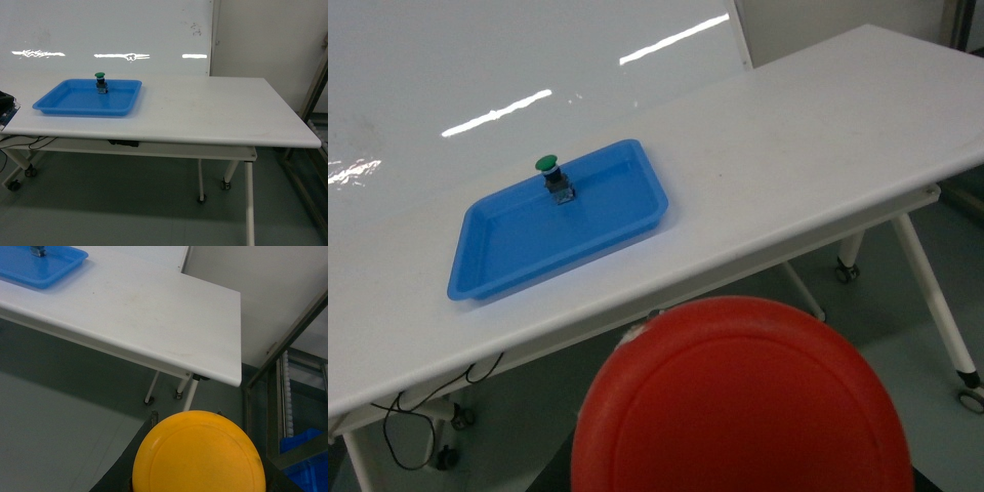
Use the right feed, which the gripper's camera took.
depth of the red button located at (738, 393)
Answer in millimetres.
73 mm
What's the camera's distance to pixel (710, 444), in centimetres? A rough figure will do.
7 cm
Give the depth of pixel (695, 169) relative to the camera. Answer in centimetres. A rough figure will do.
65 cm
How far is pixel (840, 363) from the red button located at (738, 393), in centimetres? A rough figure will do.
2 cm
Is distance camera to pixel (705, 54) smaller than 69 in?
yes
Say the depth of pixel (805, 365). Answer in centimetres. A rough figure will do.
7 cm
